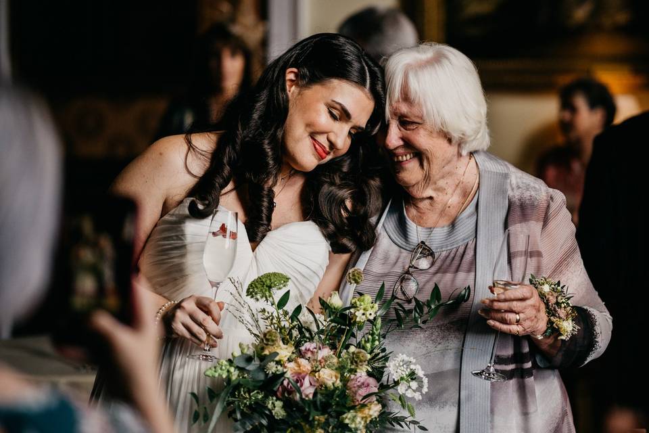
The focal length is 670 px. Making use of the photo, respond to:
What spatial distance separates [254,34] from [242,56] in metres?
1.63

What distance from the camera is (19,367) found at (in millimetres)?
2641

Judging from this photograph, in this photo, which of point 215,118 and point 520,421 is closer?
point 520,421

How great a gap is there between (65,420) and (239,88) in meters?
2.90

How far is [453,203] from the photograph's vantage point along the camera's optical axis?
2.20m

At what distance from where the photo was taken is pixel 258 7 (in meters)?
5.89

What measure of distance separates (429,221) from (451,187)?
0.44 ft

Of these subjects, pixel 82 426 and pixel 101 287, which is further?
pixel 101 287

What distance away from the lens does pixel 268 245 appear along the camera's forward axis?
7.09ft

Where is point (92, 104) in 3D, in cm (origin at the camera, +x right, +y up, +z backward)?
(-236, 114, -680)

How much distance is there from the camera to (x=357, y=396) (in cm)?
157

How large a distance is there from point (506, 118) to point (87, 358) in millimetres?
4931

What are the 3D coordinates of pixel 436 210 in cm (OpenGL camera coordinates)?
(37, 2, -221)

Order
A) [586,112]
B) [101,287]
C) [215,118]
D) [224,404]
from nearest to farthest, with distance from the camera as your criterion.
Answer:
1. [101,287]
2. [224,404]
3. [215,118]
4. [586,112]

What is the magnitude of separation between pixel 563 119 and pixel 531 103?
0.76 metres

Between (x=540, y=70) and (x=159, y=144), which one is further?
(x=540, y=70)

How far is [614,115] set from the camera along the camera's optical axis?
470 centimetres

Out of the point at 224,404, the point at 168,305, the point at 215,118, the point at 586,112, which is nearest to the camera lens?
the point at 224,404

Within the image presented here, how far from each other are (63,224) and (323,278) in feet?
3.97

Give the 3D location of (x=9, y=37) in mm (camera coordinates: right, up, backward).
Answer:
(-3261, 1849, -6918)

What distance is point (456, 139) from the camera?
2137 millimetres

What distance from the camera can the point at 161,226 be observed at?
2.08m

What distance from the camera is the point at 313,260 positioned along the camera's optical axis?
7.18 feet
